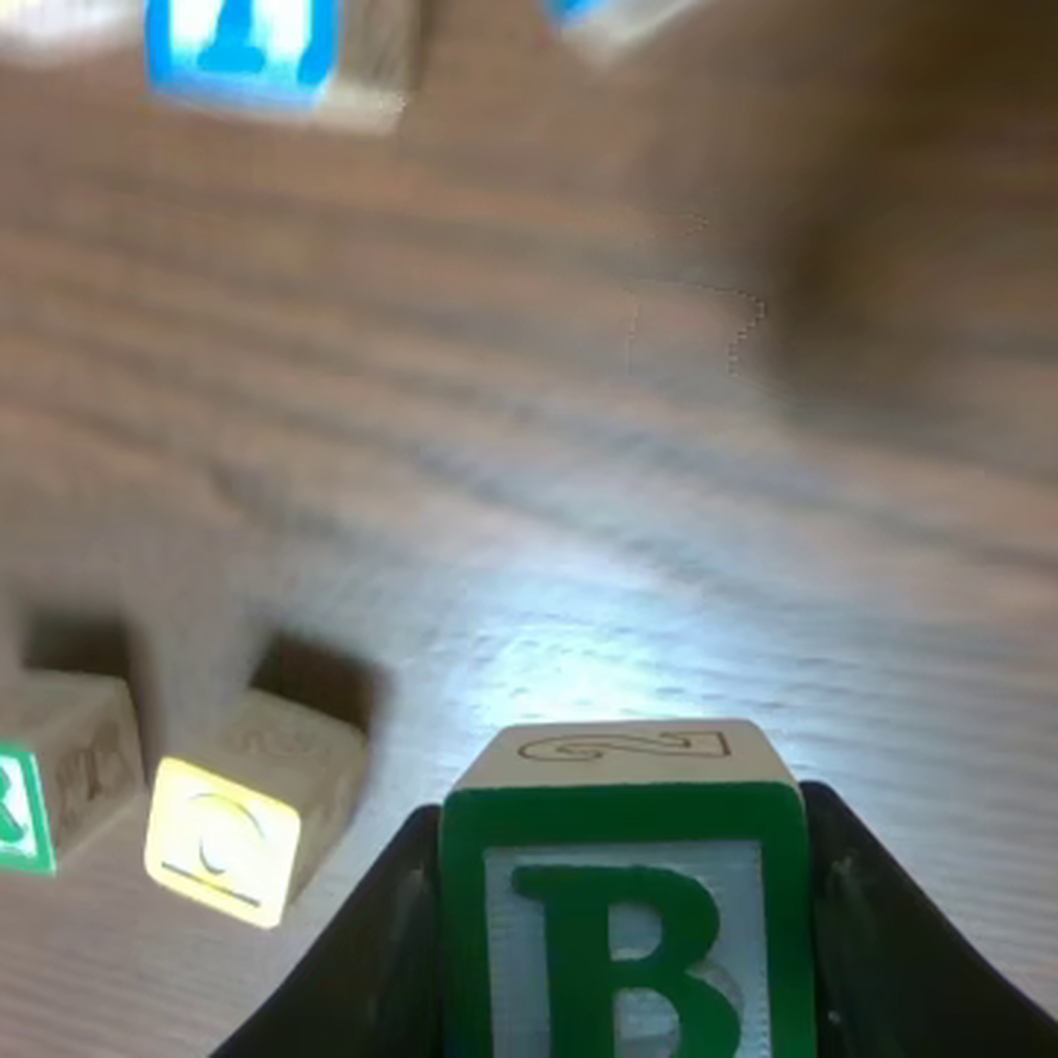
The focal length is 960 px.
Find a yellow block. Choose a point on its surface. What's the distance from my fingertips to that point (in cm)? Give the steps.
Where the fingertips would meet: pixel (597, 874), depth ≈ 9.5 cm
Yellow block: pixel (227, 833), depth ≈ 18.3 cm
Ahead = object depth - fingertip depth = 18.3 - 9.5 = 8.8 cm
Right of the fingertips ≈ -7.1 cm
Down from the fingertips ≈ 2.5 cm
Straight-line distance = √(ahead² + right² + down²) = √(8.8² + (-7.1)² + 2.5²) = 11.6 cm
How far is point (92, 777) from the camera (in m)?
0.20
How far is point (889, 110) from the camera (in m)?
0.15
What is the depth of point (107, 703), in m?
0.21
